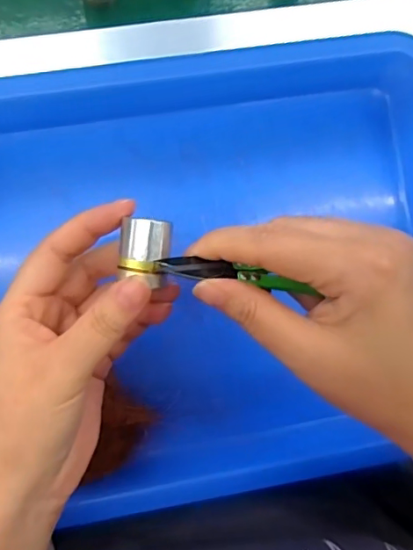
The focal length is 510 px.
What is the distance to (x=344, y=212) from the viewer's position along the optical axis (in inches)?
13.85

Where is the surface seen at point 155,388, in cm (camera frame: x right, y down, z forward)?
(-3.2, 7.0, 31.3)

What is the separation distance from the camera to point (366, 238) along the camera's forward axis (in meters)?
0.207

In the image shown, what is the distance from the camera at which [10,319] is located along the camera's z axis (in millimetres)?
218

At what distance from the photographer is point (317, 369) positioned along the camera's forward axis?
20.9 cm

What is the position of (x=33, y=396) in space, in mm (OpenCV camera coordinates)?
(-70, 50, 201)

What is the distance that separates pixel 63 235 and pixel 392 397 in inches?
5.94

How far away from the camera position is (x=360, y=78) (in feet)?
1.116

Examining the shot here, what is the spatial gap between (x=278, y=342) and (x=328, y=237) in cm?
4.6

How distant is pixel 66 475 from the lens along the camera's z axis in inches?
8.83

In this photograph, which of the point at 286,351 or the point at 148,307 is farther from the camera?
the point at 148,307

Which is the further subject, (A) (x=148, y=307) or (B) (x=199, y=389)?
(B) (x=199, y=389)

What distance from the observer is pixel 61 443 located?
208mm

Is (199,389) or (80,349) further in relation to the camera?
(199,389)

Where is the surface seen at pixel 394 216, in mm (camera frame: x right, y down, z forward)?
(124, -39, 355)

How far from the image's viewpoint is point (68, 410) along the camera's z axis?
0.208 meters

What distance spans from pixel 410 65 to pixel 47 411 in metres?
0.294

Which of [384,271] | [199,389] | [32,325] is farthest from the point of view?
[199,389]

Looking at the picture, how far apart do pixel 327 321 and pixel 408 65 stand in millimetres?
206

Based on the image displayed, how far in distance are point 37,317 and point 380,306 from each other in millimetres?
142

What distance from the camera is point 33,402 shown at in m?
0.200

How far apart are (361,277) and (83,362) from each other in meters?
0.114

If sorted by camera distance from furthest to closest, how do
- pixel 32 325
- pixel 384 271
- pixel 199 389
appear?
pixel 199 389 > pixel 32 325 > pixel 384 271
